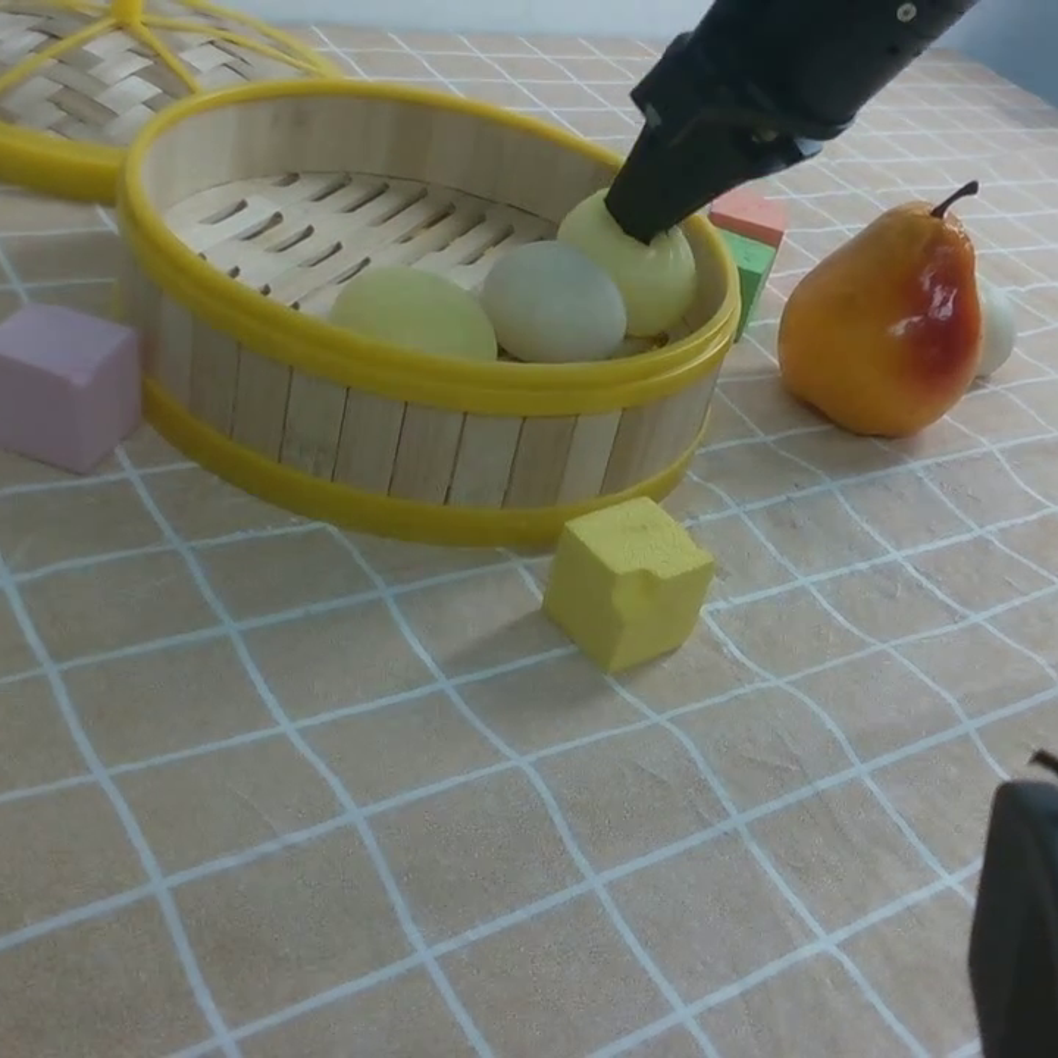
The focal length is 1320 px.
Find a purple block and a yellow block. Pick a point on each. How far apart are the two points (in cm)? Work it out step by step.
Purple block: at (58, 357), depth ≈ 39.4 cm
Yellow block: at (632, 570), depth ≈ 38.6 cm
Offset in the image plane ≈ 18.1 cm
Depth offset = 39.4 − 38.6 = 0.8 cm
Distance = √(offset in the image plane² + depth offset²) = √(18.1² + 0.8²) = 18.1 cm
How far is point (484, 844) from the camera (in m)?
0.334
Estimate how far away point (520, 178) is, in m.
0.575
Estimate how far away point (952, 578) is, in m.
0.492
